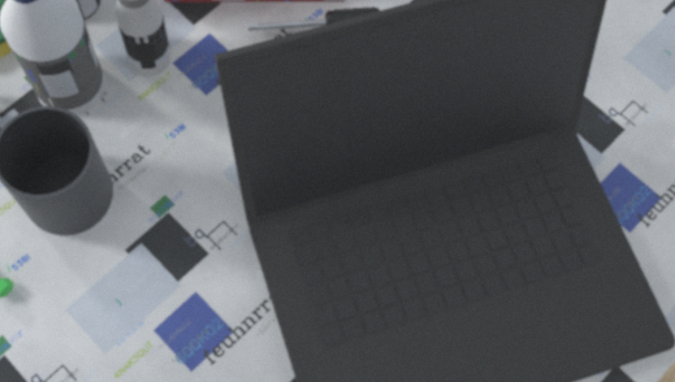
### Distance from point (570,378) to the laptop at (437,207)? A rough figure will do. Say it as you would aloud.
nineteen centimetres

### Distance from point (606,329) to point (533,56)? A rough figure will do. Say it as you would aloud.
twenty-five centimetres

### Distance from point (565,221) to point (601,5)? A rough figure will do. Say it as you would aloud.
twenty centimetres

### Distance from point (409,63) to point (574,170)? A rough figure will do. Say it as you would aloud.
twenty-three centimetres

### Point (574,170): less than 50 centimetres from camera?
no

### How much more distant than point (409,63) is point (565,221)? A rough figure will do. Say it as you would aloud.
eleven centimetres

